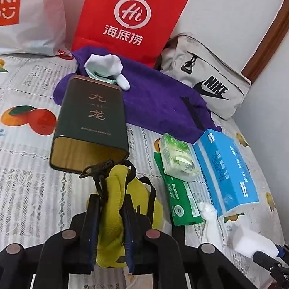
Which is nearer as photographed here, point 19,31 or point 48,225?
point 48,225

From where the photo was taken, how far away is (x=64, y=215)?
164mm

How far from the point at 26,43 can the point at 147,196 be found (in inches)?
14.62

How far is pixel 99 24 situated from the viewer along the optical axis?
351 millimetres

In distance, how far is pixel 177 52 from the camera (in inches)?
18.93

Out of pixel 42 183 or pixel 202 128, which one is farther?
pixel 202 128

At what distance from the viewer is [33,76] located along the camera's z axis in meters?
0.275

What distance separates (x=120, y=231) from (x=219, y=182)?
0.790 feet

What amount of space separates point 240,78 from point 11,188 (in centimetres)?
68.6

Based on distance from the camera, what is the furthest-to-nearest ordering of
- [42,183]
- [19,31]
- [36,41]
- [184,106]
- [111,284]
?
[184,106] > [36,41] > [19,31] > [42,183] > [111,284]

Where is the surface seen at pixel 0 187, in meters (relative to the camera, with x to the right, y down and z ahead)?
(-0.150, 0.045, 0.141)

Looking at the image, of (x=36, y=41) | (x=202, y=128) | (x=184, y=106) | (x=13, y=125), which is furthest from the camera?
(x=184, y=106)

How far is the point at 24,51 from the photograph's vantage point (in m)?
0.282

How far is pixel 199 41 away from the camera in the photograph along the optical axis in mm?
461

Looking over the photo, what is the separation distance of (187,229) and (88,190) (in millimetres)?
149

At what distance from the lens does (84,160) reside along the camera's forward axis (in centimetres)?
18.7

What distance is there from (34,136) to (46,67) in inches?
7.49

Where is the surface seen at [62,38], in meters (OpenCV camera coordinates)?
(-0.183, -0.262, 0.348)

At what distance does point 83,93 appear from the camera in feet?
0.673

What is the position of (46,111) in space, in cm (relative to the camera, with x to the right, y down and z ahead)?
(-14.5, -5.2, 23.9)

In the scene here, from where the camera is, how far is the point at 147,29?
0.381m

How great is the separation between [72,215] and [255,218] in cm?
39.4

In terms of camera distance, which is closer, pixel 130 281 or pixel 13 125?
pixel 130 281
